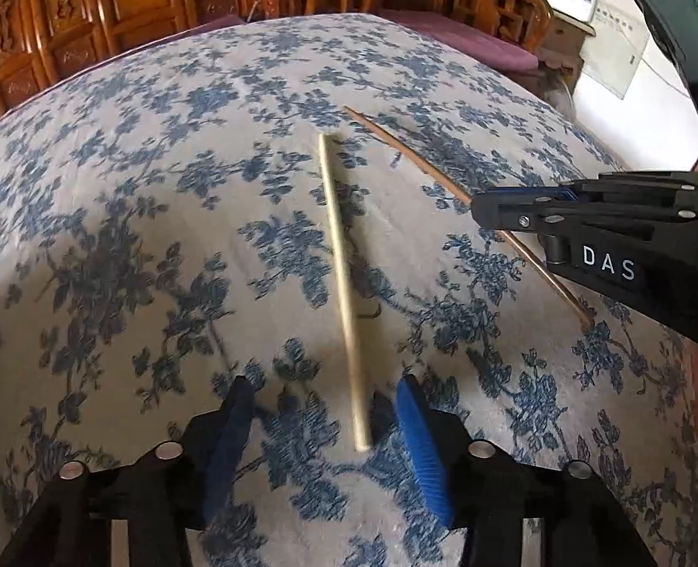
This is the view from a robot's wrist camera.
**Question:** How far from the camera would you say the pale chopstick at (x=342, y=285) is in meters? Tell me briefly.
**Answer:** Its depth is about 0.154 m.

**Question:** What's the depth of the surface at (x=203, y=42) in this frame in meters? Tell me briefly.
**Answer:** About 0.374 m.

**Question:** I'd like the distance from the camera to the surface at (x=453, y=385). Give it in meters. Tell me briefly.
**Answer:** I'd estimate 0.133 m.

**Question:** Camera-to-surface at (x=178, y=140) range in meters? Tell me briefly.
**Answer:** Roughly 0.218 m.

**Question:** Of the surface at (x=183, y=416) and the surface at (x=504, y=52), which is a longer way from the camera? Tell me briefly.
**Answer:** That would be the surface at (x=504, y=52).

